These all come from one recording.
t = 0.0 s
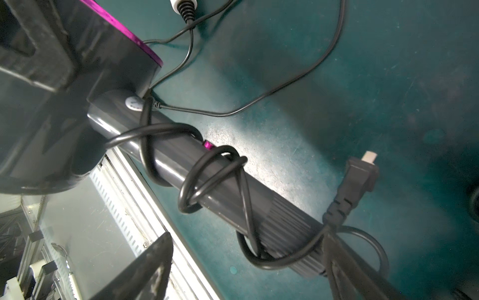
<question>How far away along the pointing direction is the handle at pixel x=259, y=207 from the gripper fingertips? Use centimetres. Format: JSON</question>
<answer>{"result_cm": 1.4}</answer>
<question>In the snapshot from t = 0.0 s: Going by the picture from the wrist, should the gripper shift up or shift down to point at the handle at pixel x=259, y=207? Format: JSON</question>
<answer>{"result": "up"}</answer>
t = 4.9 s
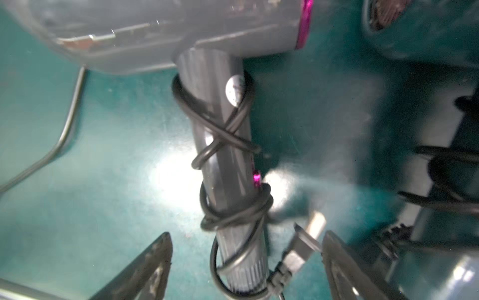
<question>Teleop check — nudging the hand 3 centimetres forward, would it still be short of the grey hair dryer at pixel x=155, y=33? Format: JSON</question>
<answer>{"result": false}</answer>
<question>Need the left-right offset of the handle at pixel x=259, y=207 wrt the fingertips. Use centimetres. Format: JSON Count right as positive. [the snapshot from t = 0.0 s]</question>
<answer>{"right_cm": 0.8}</answer>
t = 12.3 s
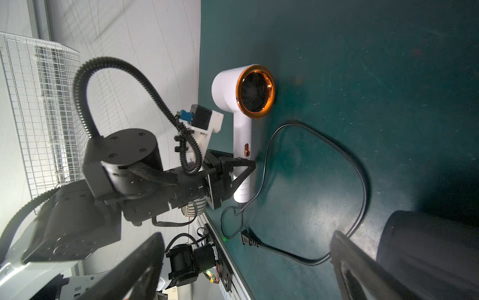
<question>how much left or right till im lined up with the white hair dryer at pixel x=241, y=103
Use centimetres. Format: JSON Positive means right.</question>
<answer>{"right_cm": -0.8}</answer>
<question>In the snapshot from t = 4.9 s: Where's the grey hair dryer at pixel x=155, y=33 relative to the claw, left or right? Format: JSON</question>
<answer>{"result": "left"}</answer>
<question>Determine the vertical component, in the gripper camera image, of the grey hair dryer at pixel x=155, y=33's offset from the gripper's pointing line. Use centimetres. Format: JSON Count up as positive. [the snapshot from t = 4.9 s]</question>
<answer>{"up_cm": 9.6}</answer>
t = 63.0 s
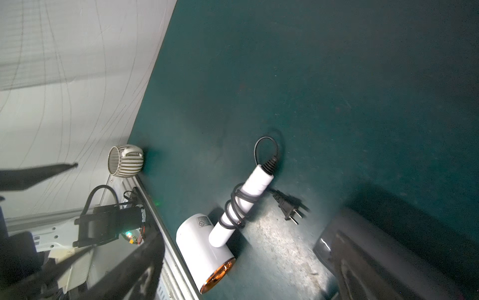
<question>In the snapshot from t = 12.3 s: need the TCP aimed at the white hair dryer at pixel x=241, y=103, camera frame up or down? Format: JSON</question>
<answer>{"result": "up"}</answer>
